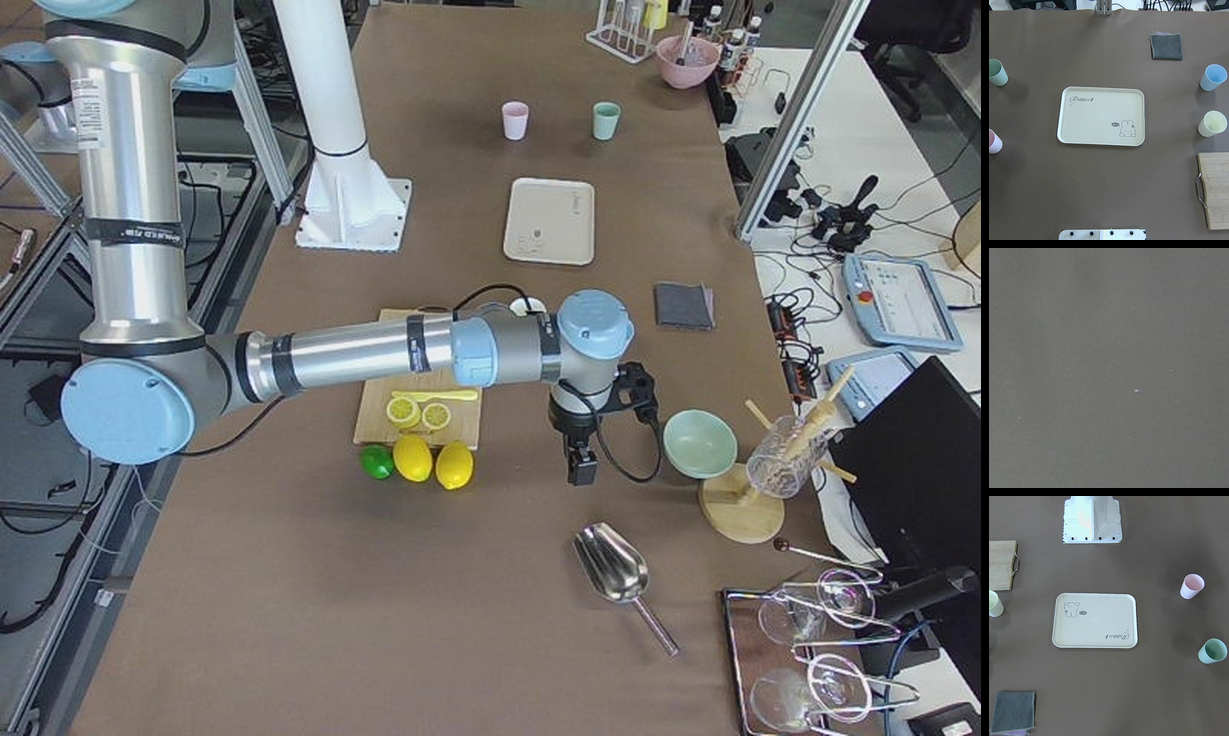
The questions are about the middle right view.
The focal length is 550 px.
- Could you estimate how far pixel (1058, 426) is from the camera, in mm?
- It's roughly 436 millimetres from the lens.
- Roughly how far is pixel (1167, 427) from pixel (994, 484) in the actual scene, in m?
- Best guess: 0.140 metres.
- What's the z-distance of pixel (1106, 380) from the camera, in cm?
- 43.0 centimetres, roughly.
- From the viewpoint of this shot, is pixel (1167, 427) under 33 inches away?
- yes
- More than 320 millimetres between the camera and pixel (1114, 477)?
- yes
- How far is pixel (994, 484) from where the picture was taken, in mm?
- About 444 millimetres from the camera.
